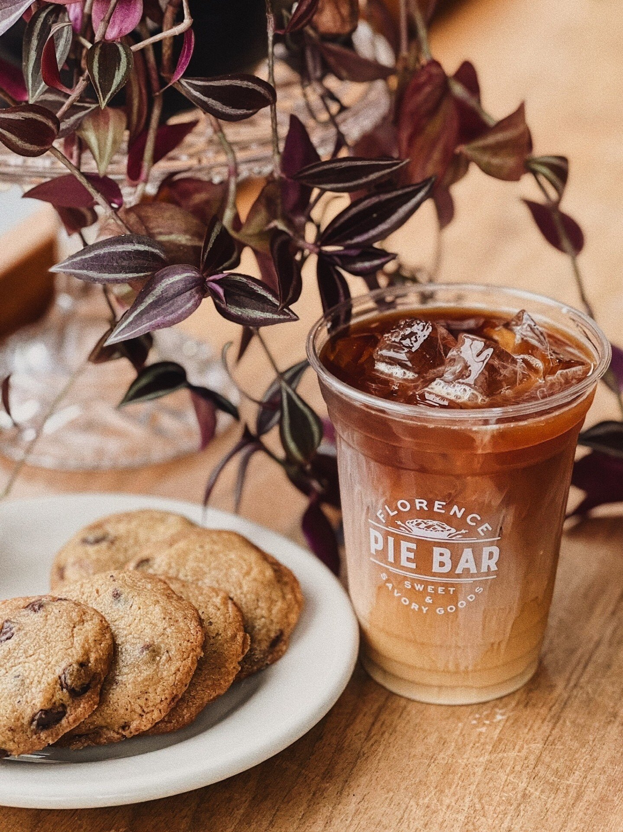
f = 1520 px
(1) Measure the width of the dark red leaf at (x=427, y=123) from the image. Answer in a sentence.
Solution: Width-wise, the dark red leaf at (x=427, y=123) comes in at 2.3 cm.
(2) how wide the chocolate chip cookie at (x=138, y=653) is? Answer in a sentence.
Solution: The real-world width of the chocolate chip cookie at (x=138, y=653) is close to 5.3 cm.
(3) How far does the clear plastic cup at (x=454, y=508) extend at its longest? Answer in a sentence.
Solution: At full length, the clear plastic cup at (x=454, y=508) measures close to 13.8 cm.
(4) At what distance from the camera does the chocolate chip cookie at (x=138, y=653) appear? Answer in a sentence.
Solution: From where the picture was taken, the chocolate chip cookie at (x=138, y=653) is about 48.6 cm away.
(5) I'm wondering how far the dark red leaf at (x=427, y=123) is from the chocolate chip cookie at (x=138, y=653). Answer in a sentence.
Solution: The straight-line distance between the chocolate chip cookie at (x=138, y=653) and the dark red leaf at (x=427, y=123) is 22.0 cm.
